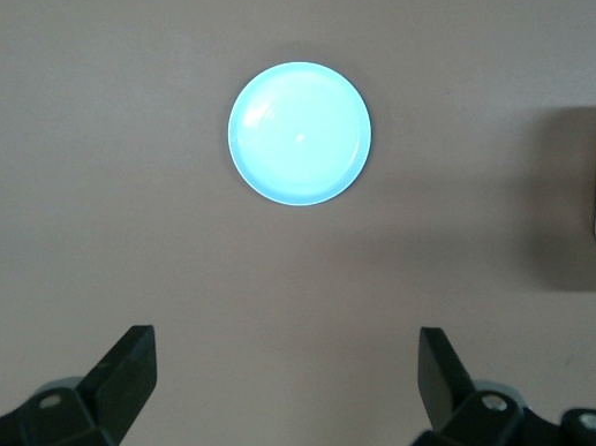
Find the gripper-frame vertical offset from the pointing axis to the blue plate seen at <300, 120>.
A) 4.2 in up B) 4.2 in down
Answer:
A) 4.2 in up
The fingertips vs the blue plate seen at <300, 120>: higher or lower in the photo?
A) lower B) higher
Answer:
A) lower
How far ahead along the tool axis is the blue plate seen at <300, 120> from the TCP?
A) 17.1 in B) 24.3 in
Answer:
A) 17.1 in
